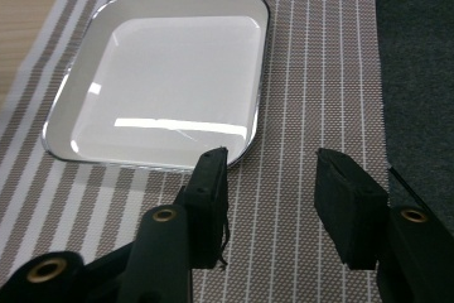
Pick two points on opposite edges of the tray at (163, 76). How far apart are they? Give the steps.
Physical span ≈ 14.7 cm
Edges: (62, 84), (259, 84)
Span in the image = 259 - 62 = 197 px
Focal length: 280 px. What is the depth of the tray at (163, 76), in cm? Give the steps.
Distance = focal length × physical span / span in the image = 280 × 14.7 / 197 = 20.9 cm
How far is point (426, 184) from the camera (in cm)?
64.8
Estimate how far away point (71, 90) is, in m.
0.21
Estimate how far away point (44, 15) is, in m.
0.27
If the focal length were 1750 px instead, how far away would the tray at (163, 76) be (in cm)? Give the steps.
Distance = focal length × physical span / span in the image = 1750 × 14.7 / 197 = 130.6 cm
